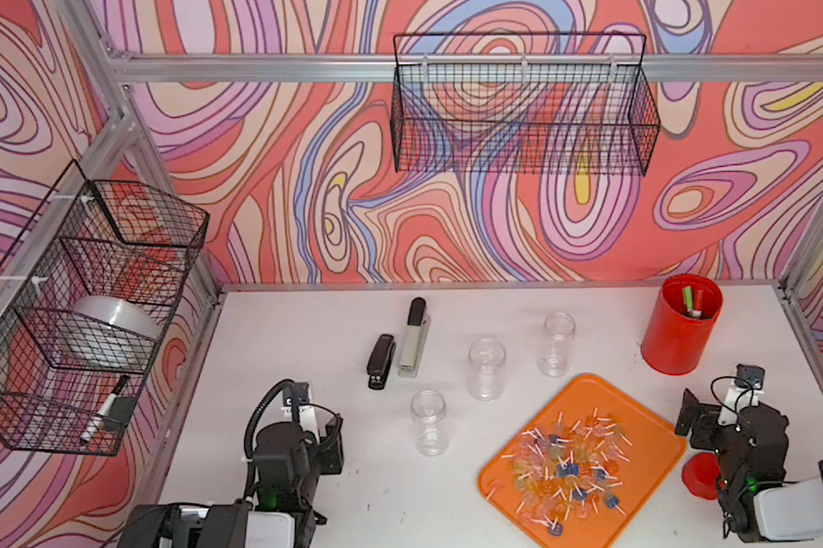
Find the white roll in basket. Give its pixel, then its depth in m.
(95, 330), 0.711 m
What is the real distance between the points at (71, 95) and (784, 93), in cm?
106.6
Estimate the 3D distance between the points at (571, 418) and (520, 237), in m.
0.378
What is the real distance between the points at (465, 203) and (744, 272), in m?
0.601
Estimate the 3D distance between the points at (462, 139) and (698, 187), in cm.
43.8
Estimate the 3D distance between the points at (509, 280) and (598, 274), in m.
0.182
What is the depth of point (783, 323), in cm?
118.2
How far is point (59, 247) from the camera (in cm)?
75.8
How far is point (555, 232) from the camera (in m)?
1.175
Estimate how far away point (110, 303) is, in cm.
75.8
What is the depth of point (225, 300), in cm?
122.5
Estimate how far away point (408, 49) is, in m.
0.914
